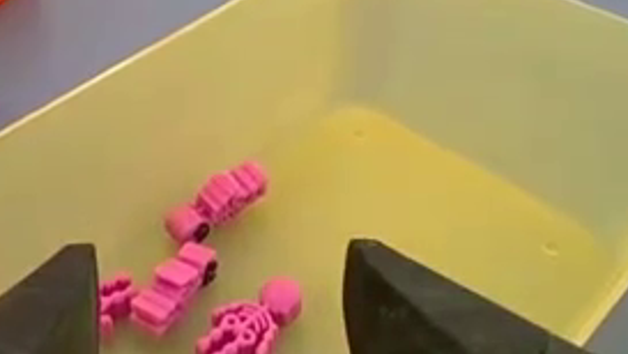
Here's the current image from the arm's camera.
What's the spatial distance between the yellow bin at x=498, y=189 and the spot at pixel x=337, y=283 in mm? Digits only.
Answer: 71
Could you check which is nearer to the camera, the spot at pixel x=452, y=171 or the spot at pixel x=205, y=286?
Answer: spot at pixel x=205, y=286
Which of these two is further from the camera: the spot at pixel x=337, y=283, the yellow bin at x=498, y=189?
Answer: yellow bin at x=498, y=189
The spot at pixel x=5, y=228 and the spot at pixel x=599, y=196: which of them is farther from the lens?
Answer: spot at pixel x=599, y=196
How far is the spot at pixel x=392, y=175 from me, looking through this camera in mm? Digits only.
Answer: 271
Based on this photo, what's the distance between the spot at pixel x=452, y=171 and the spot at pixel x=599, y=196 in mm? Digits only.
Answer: 45
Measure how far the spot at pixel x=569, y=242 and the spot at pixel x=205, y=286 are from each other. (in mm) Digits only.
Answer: 115
